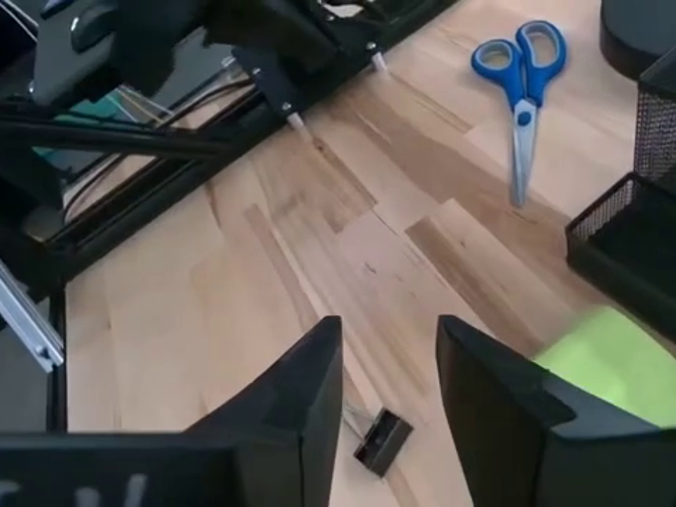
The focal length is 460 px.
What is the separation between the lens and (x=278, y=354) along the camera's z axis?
0.329 m

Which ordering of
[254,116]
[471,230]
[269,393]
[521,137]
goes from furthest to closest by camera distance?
[254,116] → [521,137] → [471,230] → [269,393]

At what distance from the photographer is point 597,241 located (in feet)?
0.855

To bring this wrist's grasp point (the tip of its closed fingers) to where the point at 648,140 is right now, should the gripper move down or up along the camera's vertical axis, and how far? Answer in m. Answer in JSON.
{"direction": "up", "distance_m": 0.076}

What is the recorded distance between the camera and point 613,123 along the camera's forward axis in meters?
0.317

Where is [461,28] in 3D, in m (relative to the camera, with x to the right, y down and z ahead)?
(0.125, -0.227, 0.459)

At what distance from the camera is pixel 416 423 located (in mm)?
260

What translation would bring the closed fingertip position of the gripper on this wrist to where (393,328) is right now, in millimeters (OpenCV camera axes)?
(23, 31, 192)

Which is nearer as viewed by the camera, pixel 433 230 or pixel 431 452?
pixel 431 452

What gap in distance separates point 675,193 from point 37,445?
284 mm

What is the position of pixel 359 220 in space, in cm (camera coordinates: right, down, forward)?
(1.8, -2.7, 36.9)

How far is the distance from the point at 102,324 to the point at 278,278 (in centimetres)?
19.1

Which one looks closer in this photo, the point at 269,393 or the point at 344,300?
the point at 269,393

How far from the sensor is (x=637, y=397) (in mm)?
212

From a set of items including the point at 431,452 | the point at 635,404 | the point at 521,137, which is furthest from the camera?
the point at 521,137

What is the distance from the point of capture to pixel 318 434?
70 mm

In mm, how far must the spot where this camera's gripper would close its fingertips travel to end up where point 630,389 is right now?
171

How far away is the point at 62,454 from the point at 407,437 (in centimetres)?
24.6

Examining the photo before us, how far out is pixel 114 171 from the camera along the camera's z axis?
1.976ft

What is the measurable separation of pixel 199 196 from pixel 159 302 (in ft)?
0.414

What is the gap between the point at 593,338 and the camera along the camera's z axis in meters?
0.229

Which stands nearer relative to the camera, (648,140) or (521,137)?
(648,140)

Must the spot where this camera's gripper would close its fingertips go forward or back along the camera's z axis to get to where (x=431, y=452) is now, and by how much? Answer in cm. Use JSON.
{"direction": "forward", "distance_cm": 13.9}

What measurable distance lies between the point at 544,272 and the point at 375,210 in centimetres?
14.0

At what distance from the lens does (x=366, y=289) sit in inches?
12.93

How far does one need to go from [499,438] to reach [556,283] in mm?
227

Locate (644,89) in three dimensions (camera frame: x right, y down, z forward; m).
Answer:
(0.140, -0.075, 0.204)
